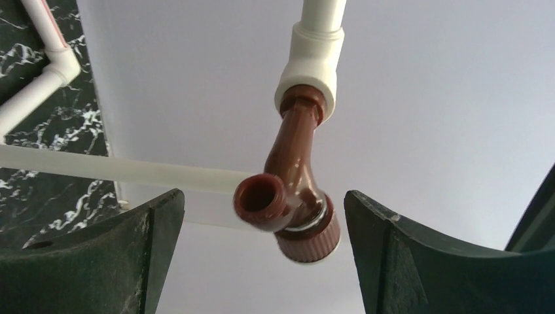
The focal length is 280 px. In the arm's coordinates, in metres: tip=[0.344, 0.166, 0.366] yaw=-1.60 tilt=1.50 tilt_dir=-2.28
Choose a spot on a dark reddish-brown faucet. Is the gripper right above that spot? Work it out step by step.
Dark reddish-brown faucet: at (282, 204)
Going straight down, the gripper lands at: (263, 193)
Offset right in the image ≈ -0.002 m
Offset up in the image ≈ 0.028 m (measured parallel to the ground, though from here the point appears below the landing spot)
Image right, in the arm's axes = (cos(yaw), sin(yaw)) = (cos(-1.60), sin(-1.60)) = (-0.029, -1.000)
Image up, in the arm's axes = (-sin(yaw), cos(yaw)) = (1.000, -0.029)
Move = offset right × image right + offset up × image up = -0.002 × (-0.029, -1.000) + 0.028 × (1.000, -0.029) = (0.028, 0.001) m
New position = tip + move = (0.344, 0.166) + (0.028, 0.001) = (0.372, 0.167) m
Length of the move = √(0.028² + 0.001²) = 0.028 m
Lined up (within 0.02 m)? 0.028 ≥ 0.02, so no
